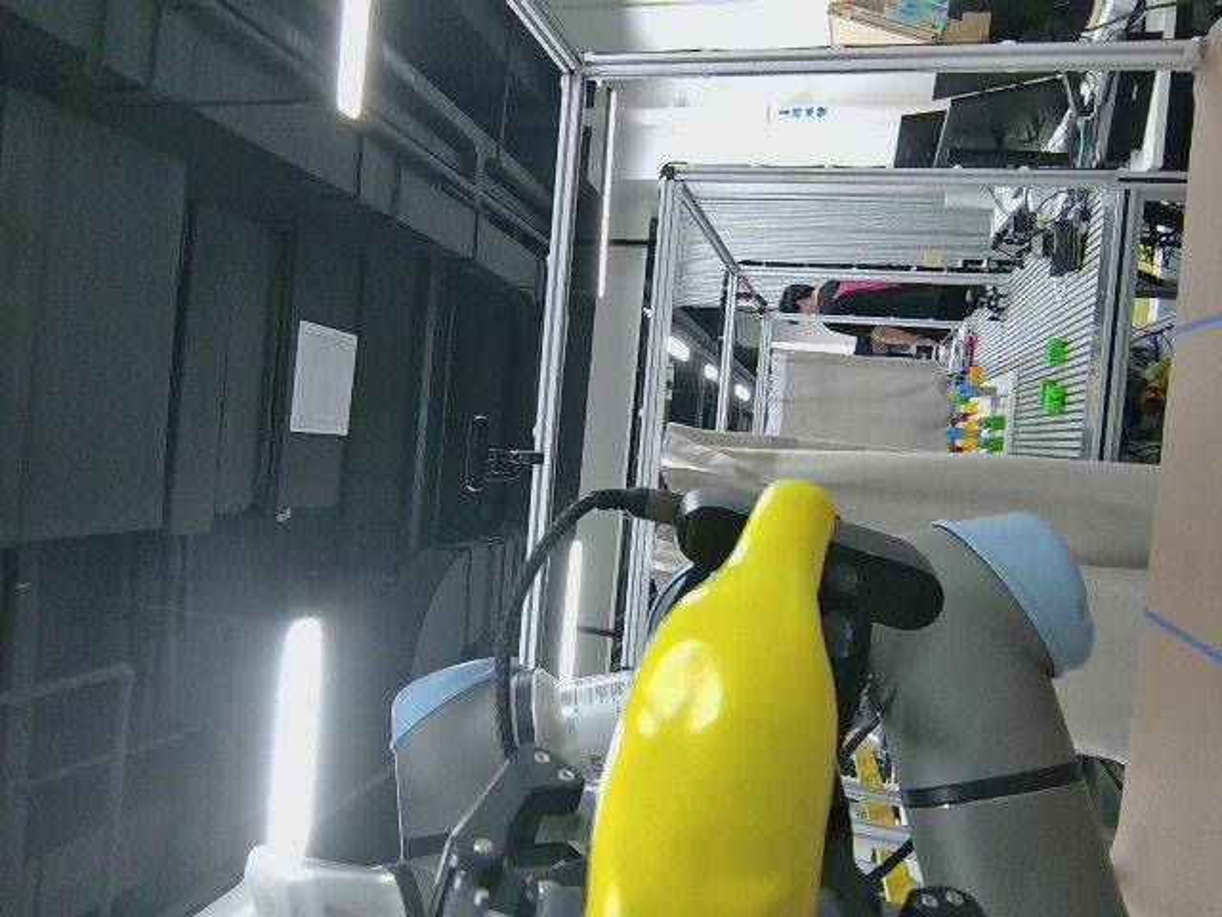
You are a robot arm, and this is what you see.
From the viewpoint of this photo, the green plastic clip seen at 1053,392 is 205.5 cm away.
